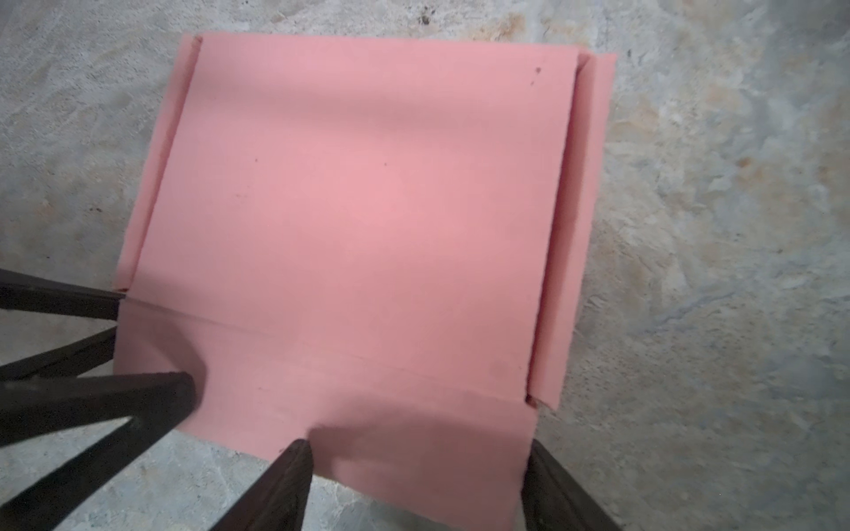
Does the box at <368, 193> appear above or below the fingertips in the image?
above
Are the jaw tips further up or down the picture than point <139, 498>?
up
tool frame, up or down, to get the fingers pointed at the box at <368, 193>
up
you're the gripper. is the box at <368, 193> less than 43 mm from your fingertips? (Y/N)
N
